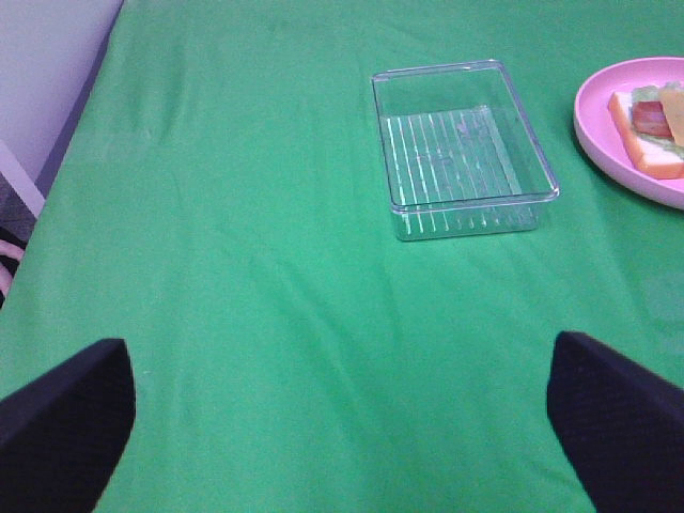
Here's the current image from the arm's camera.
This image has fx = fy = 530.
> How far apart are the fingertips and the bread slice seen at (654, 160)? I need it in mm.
My estimate: 447 millimeters.
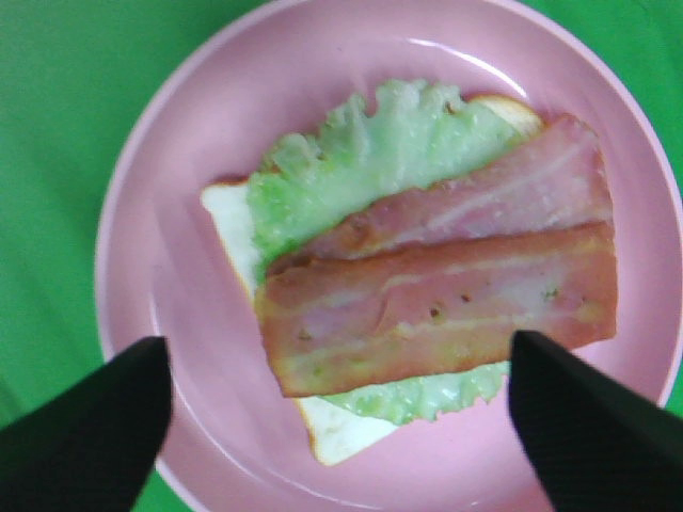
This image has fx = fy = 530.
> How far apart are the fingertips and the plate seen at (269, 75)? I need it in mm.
My estimate: 113 millimeters.
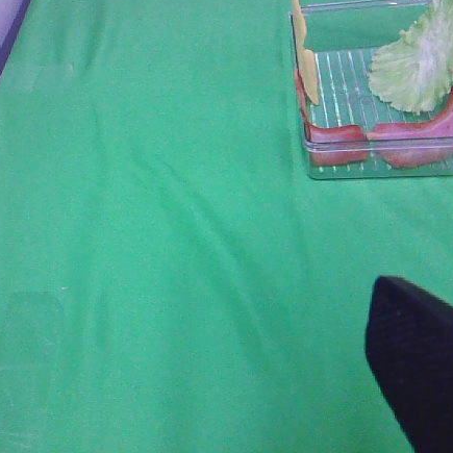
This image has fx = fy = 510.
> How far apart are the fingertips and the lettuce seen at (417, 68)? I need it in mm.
My estimate: 438 millimeters.
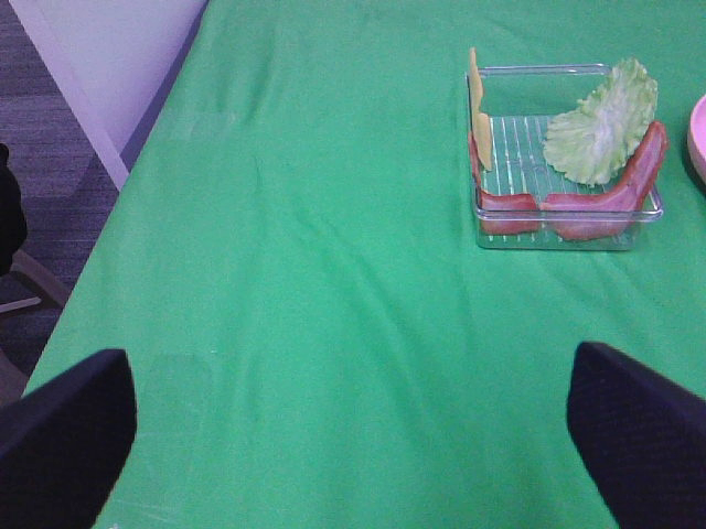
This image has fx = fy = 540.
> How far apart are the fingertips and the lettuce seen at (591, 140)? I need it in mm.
My estimate: 435 millimeters.
